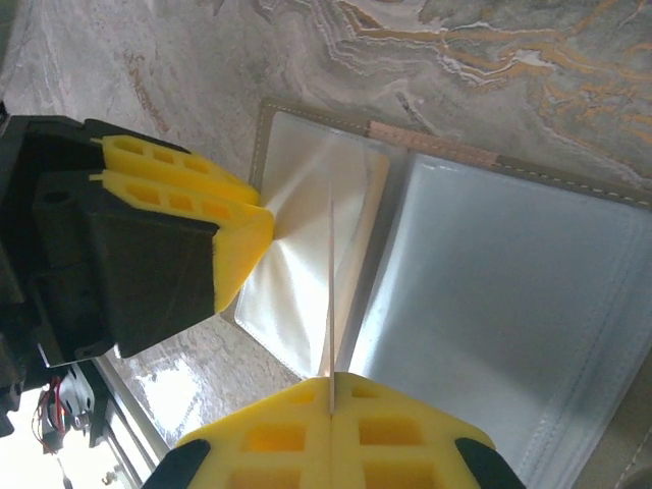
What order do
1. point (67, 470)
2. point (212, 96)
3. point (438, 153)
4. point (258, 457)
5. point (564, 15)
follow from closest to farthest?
point (258, 457)
point (564, 15)
point (438, 153)
point (212, 96)
point (67, 470)

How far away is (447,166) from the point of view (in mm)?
121

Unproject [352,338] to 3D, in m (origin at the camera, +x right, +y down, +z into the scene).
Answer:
(0.010, 0.035, 0.149)

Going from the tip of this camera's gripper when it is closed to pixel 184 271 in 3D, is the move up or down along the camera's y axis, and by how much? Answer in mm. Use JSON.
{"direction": "up", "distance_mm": 27}

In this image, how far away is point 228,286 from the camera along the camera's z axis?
13.9 cm

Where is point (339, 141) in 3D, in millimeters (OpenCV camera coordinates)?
(5, -38, 146)

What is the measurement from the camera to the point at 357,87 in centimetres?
13.9

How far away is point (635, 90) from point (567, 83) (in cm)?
1.4

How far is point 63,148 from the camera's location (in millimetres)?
130

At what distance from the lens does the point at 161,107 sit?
22.3 centimetres

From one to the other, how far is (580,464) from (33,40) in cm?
47.6

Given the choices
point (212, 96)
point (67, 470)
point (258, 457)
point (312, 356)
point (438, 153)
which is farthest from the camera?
point (67, 470)

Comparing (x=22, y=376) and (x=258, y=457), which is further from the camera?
(x=22, y=376)

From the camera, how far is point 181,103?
21.0cm

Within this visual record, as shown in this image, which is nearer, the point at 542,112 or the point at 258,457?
the point at 258,457

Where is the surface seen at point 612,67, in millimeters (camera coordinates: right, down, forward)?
(68, -42, 93)

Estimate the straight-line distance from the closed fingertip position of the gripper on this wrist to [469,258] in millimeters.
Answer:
58

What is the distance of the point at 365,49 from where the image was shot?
5.35 inches

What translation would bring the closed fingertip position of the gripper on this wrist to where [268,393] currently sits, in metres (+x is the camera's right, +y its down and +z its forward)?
(-0.029, 0.034, 0.092)

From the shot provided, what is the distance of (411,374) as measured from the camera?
135 millimetres

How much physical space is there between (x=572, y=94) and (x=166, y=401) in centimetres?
26.2

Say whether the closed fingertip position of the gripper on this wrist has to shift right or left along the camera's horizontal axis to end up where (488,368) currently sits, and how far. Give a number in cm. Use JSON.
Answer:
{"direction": "right", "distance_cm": 4.7}

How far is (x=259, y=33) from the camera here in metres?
0.17

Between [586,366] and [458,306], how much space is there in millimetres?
36

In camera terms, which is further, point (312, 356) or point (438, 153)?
point (312, 356)

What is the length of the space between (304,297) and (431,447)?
0.333ft

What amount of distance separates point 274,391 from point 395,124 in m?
0.13
